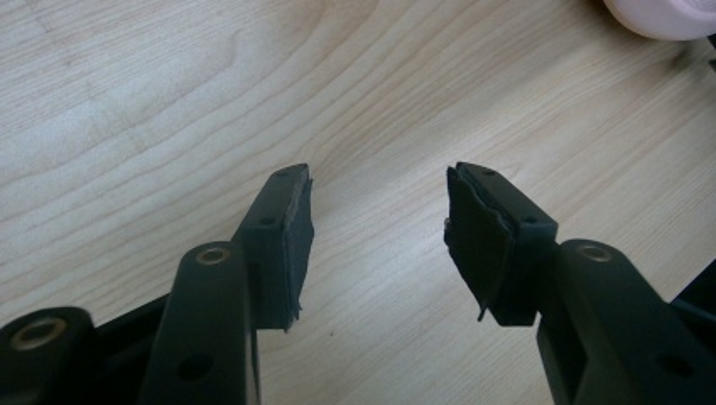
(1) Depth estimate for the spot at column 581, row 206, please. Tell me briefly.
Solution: Roughly 215 mm from the viewpoint.
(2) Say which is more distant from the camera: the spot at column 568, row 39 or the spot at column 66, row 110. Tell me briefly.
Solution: The spot at column 568, row 39 lies farther out.
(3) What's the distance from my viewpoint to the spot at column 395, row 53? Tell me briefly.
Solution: It's about 195 mm away.
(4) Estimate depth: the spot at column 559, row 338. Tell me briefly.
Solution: Looks like 72 mm.
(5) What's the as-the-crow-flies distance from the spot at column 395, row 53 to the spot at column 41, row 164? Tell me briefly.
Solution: approx 172 mm
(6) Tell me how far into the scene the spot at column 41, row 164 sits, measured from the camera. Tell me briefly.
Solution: It's 154 mm away.
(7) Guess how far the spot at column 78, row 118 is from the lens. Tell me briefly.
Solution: I'd estimate 158 mm.
